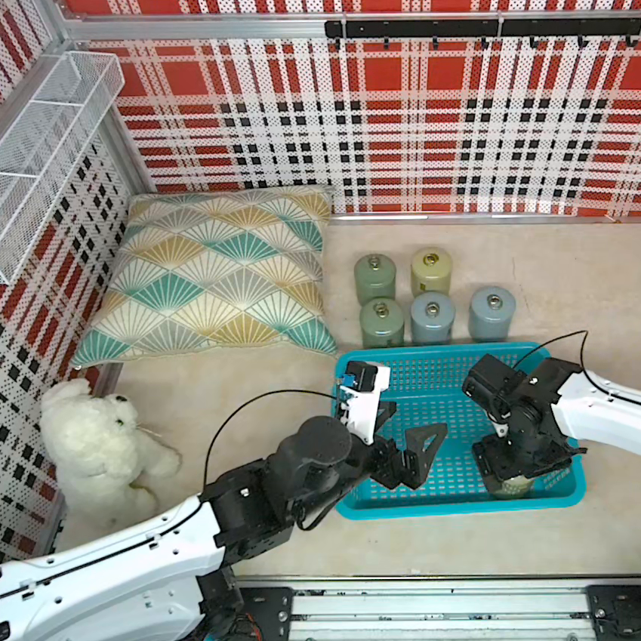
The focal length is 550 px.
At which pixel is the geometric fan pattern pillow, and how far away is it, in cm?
(232, 269), 93.6 cm
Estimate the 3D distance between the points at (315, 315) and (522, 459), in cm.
40.9
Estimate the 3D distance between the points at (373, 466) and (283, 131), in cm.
72.8
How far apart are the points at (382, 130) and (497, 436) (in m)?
0.648
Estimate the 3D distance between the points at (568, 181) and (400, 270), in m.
0.459
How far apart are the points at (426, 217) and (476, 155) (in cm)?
19.5
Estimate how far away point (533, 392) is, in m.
0.621
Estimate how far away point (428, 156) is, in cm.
117.7
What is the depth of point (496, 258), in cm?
118.2
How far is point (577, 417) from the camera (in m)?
0.581
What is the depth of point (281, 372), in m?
0.995
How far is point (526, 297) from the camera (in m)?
1.103
